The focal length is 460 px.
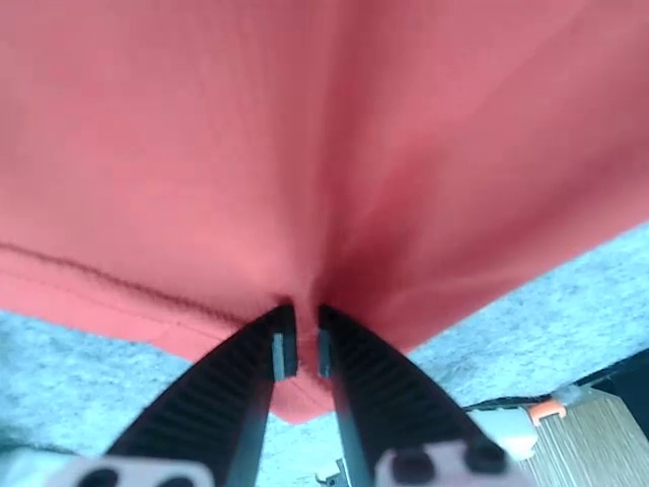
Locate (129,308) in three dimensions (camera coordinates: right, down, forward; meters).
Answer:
(-0.048, 0.016, 0.113)

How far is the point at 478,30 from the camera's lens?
0.263 ft

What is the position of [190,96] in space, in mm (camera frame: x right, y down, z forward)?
(-23, -25, 78)

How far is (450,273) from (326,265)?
3.6cm

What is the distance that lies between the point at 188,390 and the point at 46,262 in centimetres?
4.1

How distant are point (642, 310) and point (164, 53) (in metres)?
0.194

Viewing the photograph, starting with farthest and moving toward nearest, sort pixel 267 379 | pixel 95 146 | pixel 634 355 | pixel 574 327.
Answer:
pixel 634 355, pixel 574 327, pixel 267 379, pixel 95 146

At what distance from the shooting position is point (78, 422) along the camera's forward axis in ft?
0.512

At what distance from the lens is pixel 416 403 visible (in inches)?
3.59

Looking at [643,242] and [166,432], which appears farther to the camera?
[643,242]

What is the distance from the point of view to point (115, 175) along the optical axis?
0.087 meters

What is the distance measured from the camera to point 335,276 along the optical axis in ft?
0.390

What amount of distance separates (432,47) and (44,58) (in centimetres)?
6.3

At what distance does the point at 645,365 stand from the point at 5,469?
10.71 inches

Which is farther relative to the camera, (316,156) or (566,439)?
(566,439)

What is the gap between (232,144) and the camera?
0.283ft

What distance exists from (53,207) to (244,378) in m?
0.051

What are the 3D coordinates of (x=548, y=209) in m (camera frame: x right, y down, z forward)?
(0.057, -0.009, 0.116)

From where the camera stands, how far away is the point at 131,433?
8.3 cm

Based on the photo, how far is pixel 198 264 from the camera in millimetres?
109

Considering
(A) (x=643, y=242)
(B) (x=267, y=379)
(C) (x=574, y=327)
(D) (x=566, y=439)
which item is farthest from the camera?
(D) (x=566, y=439)

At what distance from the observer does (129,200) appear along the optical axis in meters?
0.092
